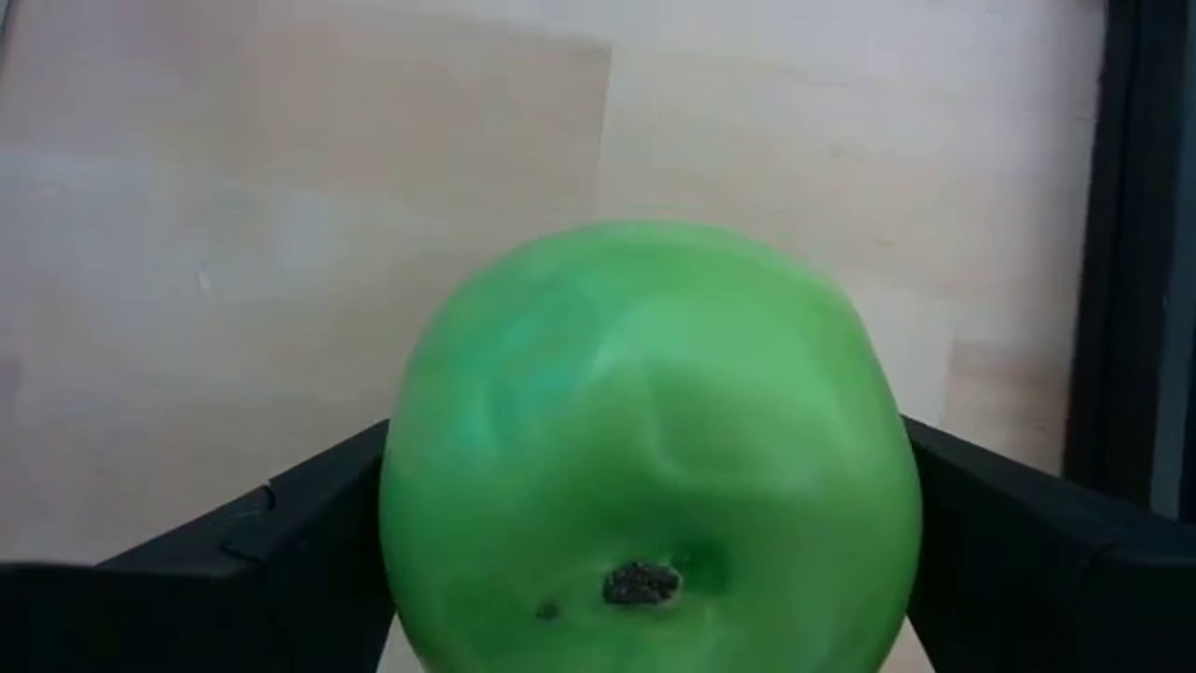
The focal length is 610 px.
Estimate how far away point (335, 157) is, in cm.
13.3
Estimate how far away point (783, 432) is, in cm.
6.8
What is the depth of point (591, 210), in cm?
13.6
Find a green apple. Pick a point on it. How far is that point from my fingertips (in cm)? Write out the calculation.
Where the fingertips would meet: pixel (653, 435), depth ≈ 10.9 cm
Green apple: pixel (649, 498), depth ≈ 6.7 cm
Ahead = object depth − fingertip depth = 6.7 − 10.9 = -4.2 cm
Right of the fingertips ≈ -0.4 cm
Down from the fingertips ≈ 0.0 cm
Total distance = √(ahead² + right² + down²) = √((-4.2)² + (-0.4)² + 0.0²) = 4.2 cm
